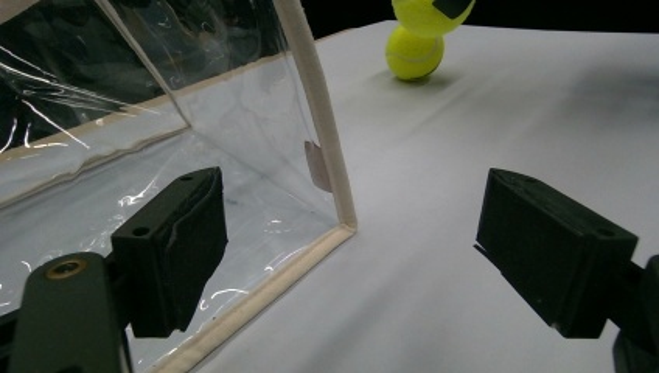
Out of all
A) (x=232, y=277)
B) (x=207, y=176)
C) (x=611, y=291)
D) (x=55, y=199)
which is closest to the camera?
(x=611, y=291)

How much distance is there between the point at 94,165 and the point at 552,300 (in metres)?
0.362

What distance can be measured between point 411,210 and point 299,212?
2.97 inches

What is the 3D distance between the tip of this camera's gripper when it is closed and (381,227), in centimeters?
10.7

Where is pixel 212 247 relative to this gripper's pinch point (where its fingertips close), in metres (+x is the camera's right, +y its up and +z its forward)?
(-0.042, -0.015, -0.021)

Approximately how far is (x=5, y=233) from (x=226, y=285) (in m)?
0.186

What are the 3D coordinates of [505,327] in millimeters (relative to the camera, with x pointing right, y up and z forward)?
(81, -65, 154)

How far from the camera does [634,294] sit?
0.213 feet

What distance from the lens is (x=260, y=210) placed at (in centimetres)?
23.7

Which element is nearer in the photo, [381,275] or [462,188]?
[381,275]

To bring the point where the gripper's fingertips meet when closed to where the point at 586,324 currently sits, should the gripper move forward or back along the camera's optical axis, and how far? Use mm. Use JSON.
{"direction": "back", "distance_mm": 39}

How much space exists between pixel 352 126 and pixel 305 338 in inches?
8.48

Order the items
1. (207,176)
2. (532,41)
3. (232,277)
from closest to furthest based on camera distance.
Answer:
(207,176)
(232,277)
(532,41)

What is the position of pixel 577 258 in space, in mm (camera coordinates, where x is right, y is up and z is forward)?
(51, -15, 69)

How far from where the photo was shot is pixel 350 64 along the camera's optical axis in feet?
1.591

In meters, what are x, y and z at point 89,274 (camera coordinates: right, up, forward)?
(-0.045, -0.017, 0.063)

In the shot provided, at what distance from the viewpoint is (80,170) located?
30.7cm

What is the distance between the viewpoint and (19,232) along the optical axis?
24.4 cm

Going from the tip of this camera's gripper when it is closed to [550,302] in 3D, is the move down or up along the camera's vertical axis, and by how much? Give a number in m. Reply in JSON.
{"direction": "down", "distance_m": 0.025}

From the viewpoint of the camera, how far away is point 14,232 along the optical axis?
0.244 metres

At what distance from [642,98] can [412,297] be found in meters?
0.333

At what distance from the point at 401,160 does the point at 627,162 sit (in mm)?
162

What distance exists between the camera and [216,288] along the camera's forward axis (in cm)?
18.7

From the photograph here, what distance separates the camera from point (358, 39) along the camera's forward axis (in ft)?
1.949

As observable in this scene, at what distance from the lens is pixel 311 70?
0.145 meters

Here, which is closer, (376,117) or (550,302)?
(550,302)

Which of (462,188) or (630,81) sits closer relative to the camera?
(462,188)
